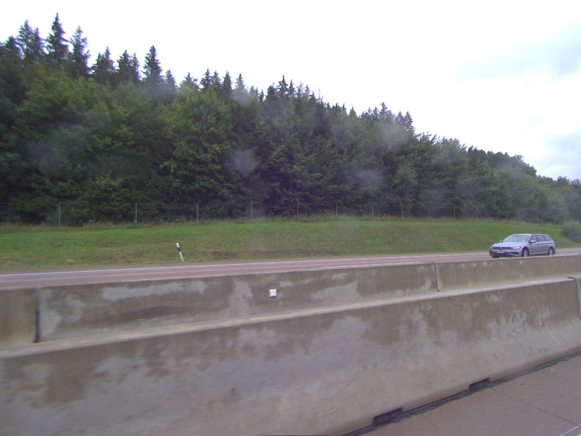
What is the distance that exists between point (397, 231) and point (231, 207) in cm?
1767

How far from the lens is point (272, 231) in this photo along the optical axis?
1173 inches

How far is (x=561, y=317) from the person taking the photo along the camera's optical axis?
14.7 ft

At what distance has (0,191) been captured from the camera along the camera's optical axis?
27.7m

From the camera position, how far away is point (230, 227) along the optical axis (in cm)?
2884

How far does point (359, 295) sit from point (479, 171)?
187 feet

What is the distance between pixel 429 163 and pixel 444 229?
9975 mm

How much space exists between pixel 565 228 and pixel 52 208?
64.8 m

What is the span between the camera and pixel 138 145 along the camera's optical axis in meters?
36.8

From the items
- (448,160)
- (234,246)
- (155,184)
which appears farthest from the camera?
(448,160)

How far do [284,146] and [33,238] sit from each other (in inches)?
909

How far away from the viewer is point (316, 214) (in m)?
37.3

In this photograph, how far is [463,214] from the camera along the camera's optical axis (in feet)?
171

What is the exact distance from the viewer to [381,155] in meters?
45.6

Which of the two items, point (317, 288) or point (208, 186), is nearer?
point (317, 288)

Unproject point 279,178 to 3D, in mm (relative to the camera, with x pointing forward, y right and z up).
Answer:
(38907, -1239, 4102)

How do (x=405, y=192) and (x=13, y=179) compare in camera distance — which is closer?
(x=13, y=179)

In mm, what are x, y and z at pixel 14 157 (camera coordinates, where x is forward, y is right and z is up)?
(26830, -20350, 4279)

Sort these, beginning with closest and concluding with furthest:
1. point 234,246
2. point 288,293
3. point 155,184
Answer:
point 288,293 < point 234,246 < point 155,184

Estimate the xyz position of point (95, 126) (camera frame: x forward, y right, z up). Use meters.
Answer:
(30.64, -16.49, 7.38)

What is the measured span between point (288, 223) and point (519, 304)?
94.4 ft

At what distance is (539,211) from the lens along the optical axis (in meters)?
65.8

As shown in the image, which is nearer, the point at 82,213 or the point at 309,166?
the point at 82,213
